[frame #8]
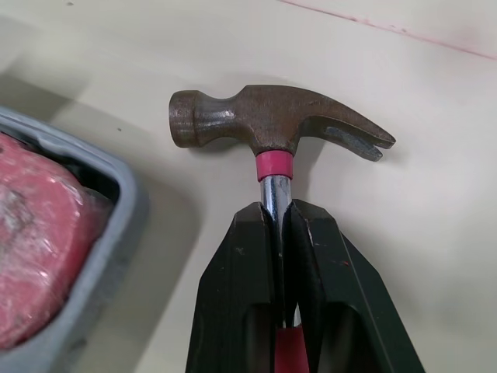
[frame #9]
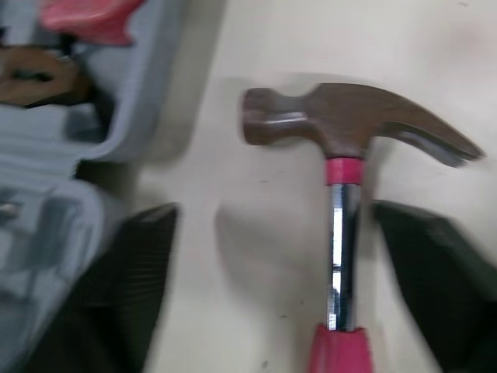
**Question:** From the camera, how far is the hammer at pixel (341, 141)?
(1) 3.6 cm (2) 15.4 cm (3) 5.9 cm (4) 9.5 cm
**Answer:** (4) 9.5 cm

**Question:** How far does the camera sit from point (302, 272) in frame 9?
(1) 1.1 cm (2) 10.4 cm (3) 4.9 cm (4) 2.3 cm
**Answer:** (2) 10.4 cm

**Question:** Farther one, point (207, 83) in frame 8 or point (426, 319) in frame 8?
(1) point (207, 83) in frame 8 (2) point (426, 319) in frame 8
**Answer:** (1) point (207, 83) in frame 8

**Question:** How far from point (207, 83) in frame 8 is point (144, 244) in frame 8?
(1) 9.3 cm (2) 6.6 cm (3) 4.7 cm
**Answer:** (2) 6.6 cm

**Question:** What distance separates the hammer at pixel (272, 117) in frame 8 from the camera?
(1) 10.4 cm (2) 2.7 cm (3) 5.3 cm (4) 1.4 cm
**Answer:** (1) 10.4 cm

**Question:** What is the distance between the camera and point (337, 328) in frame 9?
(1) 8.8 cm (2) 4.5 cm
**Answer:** (1) 8.8 cm

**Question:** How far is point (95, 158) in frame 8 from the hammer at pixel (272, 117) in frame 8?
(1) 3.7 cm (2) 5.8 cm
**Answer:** (2) 5.8 cm

